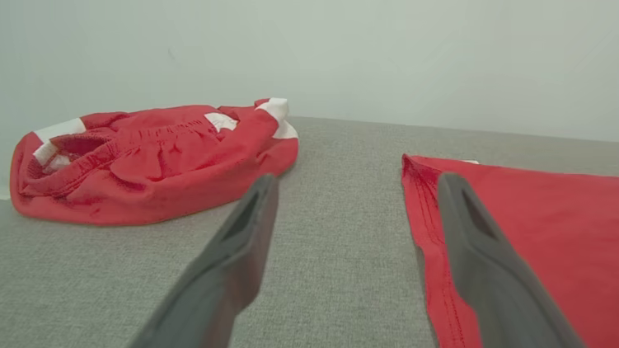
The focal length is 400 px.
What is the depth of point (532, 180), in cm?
36.6
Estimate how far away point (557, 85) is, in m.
0.625
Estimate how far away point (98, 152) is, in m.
0.317
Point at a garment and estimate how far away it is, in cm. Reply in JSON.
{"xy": [142, 167], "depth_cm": 30.2}
